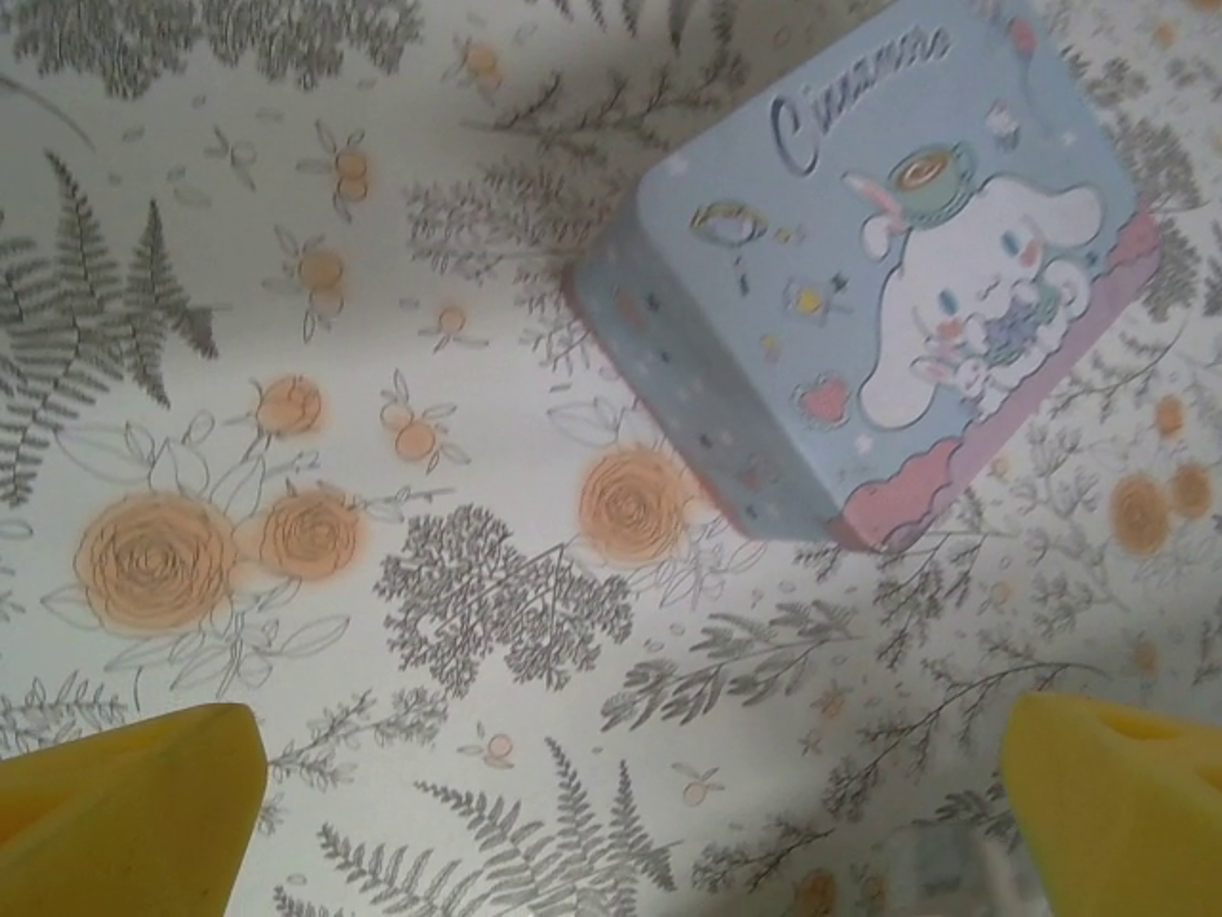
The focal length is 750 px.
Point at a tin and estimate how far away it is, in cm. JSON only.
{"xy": [881, 325], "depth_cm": 21.3}
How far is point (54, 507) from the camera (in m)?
0.204
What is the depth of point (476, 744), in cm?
23.8
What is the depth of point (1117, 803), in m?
0.074
